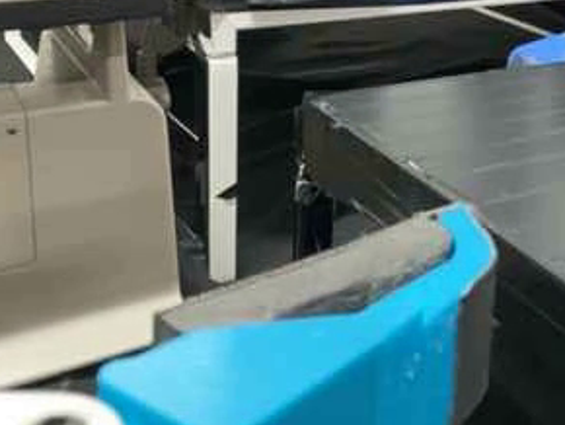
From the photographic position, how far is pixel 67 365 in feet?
1.35

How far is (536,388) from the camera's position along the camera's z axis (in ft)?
0.73

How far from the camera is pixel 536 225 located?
0.753ft

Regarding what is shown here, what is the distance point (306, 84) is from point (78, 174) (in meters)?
0.38

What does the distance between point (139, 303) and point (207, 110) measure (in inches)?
3.96

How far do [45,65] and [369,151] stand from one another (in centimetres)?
21.9

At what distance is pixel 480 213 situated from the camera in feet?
0.77

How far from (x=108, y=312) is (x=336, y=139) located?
0.18m

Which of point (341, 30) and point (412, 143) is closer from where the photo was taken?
point (412, 143)

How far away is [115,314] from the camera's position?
426 millimetres

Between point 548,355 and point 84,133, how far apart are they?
23.9cm

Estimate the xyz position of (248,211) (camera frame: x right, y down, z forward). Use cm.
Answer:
(-2.1, -0.1, 54.5)

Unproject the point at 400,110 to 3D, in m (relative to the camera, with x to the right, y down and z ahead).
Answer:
(0.042, -0.037, 0.302)

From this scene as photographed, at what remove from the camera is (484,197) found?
24.3cm

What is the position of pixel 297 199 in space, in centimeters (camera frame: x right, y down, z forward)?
(0.5, -0.5, 31.9)

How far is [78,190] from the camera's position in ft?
1.29

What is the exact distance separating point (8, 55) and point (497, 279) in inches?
27.70

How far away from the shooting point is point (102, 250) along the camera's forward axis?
0.41 m

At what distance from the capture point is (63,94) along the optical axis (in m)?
0.39
